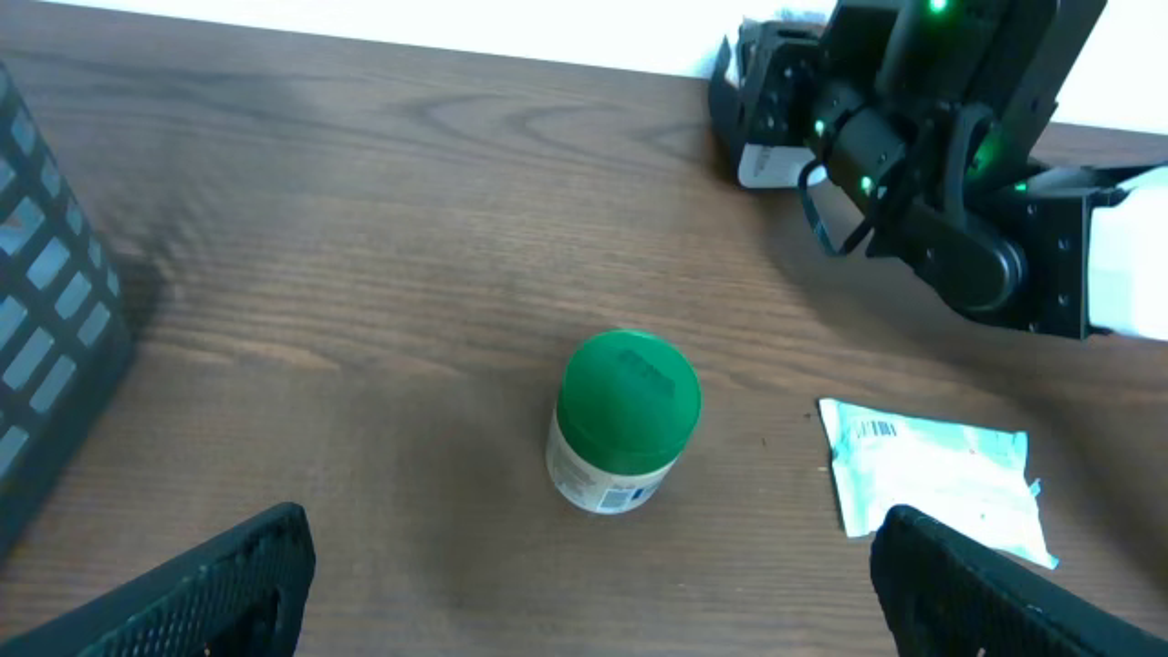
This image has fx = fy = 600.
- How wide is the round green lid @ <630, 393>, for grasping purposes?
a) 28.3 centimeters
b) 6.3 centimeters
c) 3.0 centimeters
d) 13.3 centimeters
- b
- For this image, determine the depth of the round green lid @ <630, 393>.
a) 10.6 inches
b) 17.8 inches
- a
